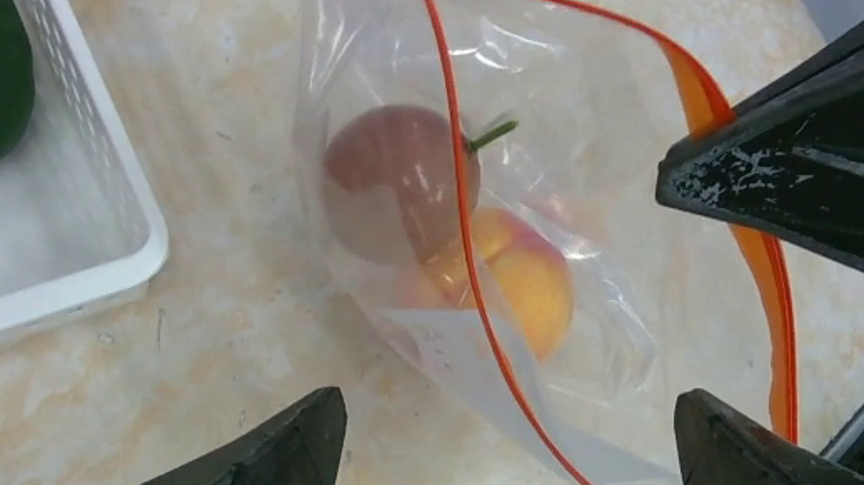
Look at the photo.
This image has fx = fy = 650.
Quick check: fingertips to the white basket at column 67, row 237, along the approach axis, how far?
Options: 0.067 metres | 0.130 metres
0.130 metres
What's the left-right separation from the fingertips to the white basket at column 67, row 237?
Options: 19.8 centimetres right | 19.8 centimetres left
19.8 centimetres left
